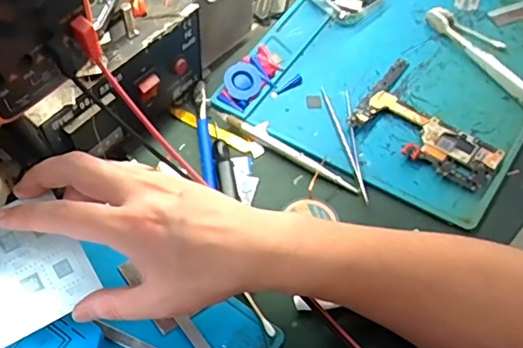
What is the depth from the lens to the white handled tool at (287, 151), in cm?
43.5
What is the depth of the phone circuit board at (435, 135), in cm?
43.4
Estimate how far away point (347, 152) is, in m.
0.425
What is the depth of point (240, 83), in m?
0.455
